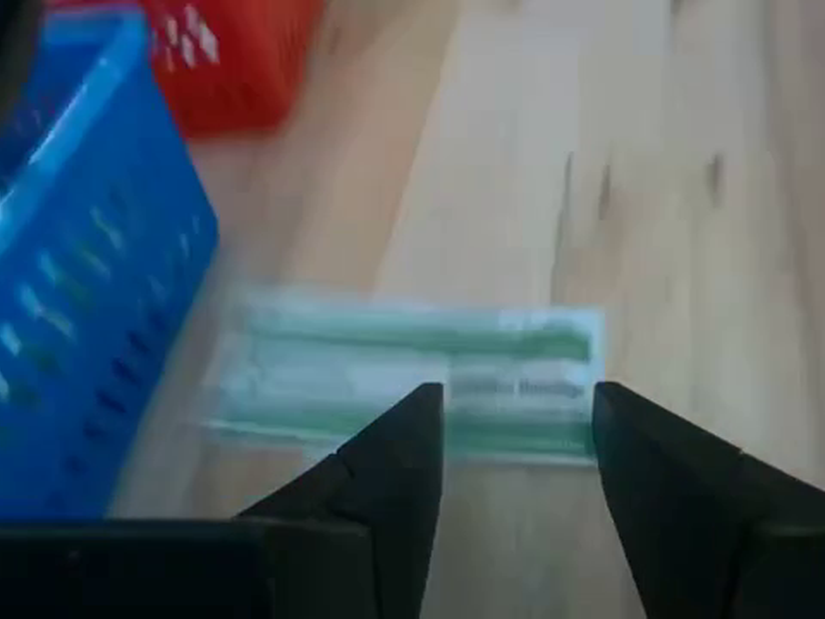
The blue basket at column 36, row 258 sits 9.1 centimeters from the gripper's fingertips.
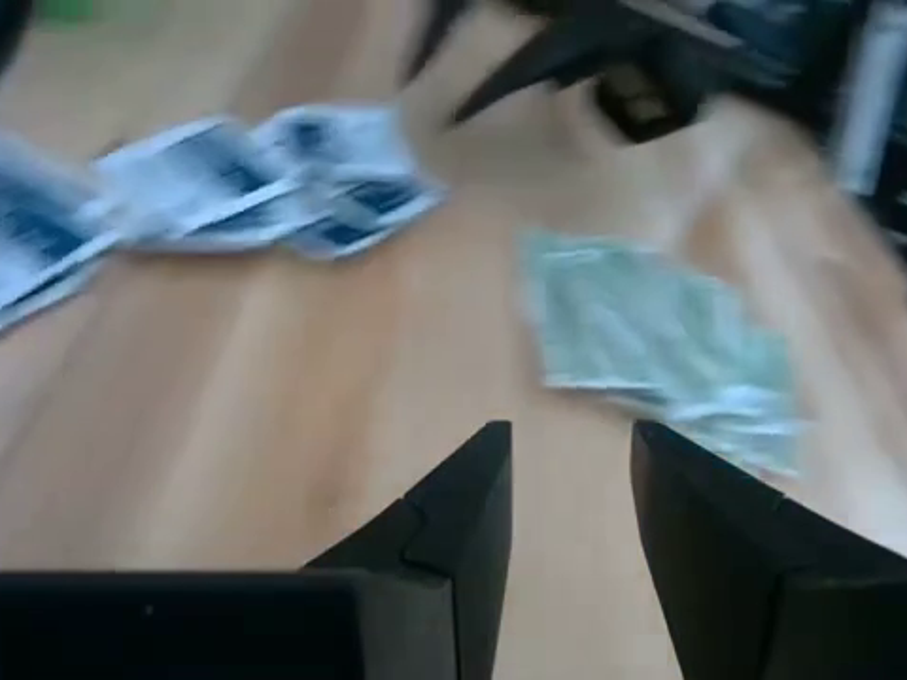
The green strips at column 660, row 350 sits 11.6 centimeters from the gripper's fingertips.
